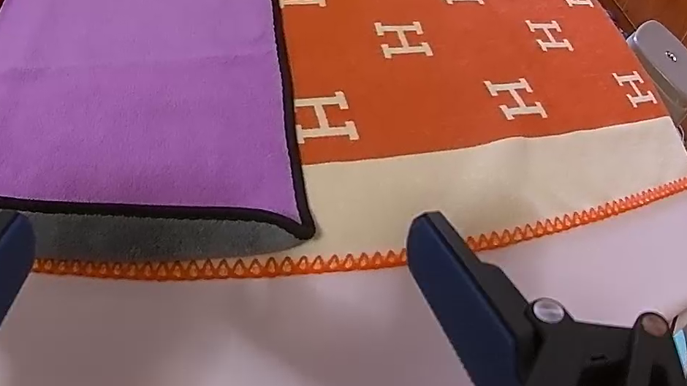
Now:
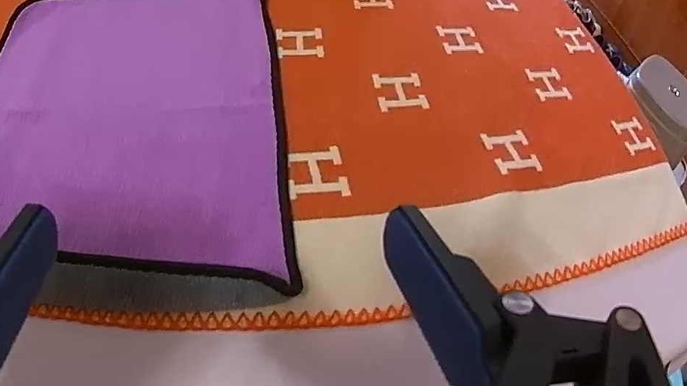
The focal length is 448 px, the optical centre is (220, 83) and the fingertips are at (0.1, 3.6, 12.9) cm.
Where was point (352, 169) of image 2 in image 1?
[358, 114]
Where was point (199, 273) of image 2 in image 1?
[209, 217]
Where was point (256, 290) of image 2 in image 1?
[269, 233]
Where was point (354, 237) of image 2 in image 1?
[363, 180]
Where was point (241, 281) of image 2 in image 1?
[252, 223]
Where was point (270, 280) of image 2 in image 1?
[282, 221]
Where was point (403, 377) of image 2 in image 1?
[414, 328]
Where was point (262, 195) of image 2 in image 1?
[268, 141]
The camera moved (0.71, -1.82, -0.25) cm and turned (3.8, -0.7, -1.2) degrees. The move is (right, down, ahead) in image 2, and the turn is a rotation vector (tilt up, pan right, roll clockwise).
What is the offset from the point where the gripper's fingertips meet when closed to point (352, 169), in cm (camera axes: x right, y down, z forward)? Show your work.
Match in image 1: (358, 114)
Lens distortion: too large to triangulate
Estimated depth ≈ 32.1 cm
Right of the camera ≈ 9.9 cm
Down from the camera ≈ 6.4 cm
From the fingertips = (right, down, depth) − fingertips = (9.9, 6.4, 32.1) − (0.1, 3.6, 12.9) = (9.8, 2.8, 19.2) cm
Between the fingers? no
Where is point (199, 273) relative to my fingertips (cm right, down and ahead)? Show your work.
Match in image 1: (209, 217)
Lens distortion: too large to triangulate
Estimated depth ≈ 24.2 cm
Right of the camera ≈ -1.2 cm
Down from the camera ≈ 10.9 cm
From the fingertips = (right, down, depth) − fingertips = (-1.2, 10.9, 24.2) − (0.1, 3.6, 12.9) = (-1.3, 7.3, 11.3) cm
Between the fingers? no
